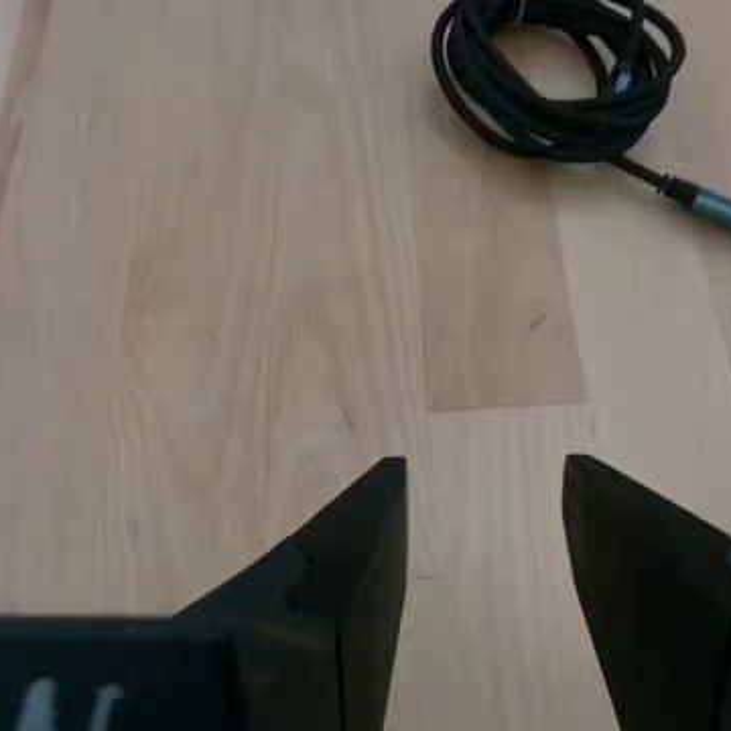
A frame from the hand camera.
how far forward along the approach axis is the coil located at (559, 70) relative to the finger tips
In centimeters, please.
17.5 cm.
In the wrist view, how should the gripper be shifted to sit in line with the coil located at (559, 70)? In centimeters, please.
Right: 4.2 cm, up: 7.4 cm.
